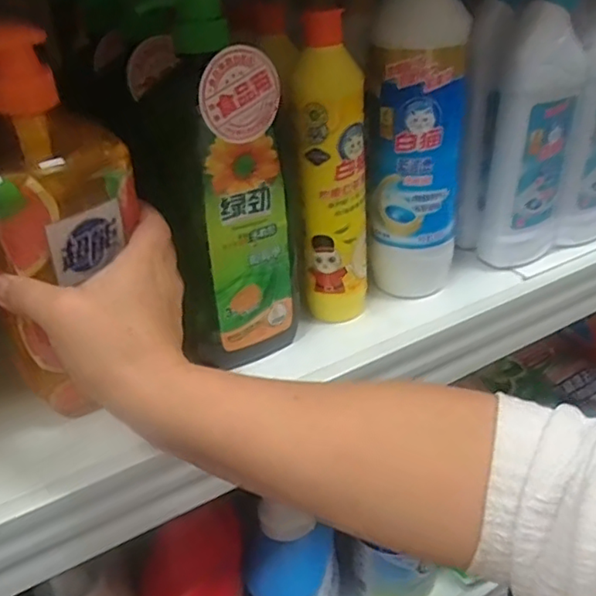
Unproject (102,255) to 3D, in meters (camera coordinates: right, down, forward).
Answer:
(-0.120, -0.026, 0.371)

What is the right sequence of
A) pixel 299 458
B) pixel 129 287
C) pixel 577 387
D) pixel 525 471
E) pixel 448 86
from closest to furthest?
pixel 525 471
pixel 299 458
pixel 129 287
pixel 448 86
pixel 577 387

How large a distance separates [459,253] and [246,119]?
0.304 meters

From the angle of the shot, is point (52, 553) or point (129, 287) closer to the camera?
point (129, 287)

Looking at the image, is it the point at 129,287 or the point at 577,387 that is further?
the point at 577,387

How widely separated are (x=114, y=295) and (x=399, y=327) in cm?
26.2

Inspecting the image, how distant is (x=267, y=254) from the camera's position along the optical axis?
438 millimetres

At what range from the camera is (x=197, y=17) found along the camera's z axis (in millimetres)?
373

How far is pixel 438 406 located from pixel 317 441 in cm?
6.2

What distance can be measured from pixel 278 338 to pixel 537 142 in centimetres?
27.2

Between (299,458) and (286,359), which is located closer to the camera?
(299,458)

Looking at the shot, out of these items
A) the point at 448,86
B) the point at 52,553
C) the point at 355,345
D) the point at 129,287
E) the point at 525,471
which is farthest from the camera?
the point at 355,345

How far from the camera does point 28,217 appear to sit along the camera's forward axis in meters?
0.329

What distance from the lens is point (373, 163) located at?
485mm

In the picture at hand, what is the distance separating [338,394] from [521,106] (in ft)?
1.043

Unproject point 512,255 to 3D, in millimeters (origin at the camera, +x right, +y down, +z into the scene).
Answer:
(202, -40, 569)

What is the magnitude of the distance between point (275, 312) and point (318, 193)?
0.095 metres

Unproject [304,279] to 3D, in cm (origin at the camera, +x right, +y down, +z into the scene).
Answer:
(0.6, -1.6, 51.2)

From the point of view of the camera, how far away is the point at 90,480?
39.1 cm

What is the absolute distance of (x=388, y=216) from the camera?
1.645ft

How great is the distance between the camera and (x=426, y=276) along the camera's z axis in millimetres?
525

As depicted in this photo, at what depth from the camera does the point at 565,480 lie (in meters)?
0.263

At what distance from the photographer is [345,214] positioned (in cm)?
46.4
